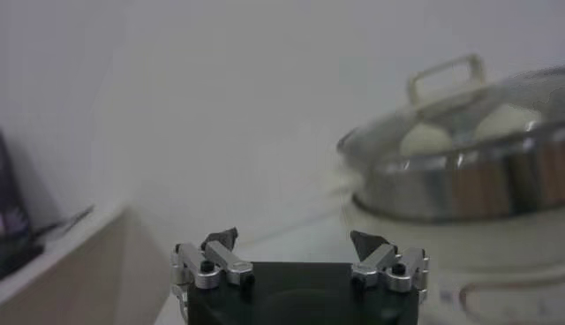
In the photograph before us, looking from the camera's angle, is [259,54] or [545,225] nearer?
[545,225]

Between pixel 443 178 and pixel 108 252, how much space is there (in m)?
0.761

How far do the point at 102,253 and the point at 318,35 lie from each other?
72.1cm

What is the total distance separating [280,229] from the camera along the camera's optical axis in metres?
0.709

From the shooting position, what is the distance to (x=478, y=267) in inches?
10.70

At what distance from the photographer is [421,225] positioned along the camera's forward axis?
28.0cm

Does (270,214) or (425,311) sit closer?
(425,311)

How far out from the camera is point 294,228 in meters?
0.699

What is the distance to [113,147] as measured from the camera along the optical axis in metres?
0.662

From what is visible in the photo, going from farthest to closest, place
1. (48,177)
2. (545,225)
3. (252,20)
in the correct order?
(48,177) → (252,20) → (545,225)

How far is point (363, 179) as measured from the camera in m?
0.326

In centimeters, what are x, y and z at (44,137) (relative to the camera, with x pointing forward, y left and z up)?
(65.5, 54.6, 6.0)

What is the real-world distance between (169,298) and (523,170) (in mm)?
628

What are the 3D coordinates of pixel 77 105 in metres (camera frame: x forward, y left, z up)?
(0.643, 0.462, 0.130)

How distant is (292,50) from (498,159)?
48.3 centimetres

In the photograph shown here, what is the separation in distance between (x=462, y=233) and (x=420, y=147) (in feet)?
0.561

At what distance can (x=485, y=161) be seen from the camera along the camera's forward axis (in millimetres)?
233

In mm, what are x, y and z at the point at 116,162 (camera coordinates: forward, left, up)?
(669, 387, 4)

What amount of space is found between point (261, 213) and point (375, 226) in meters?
0.397

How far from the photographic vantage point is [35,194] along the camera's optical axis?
2.227 feet

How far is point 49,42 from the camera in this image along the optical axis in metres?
0.614

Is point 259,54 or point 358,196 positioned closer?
point 358,196

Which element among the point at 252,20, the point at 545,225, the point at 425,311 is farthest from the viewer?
the point at 252,20
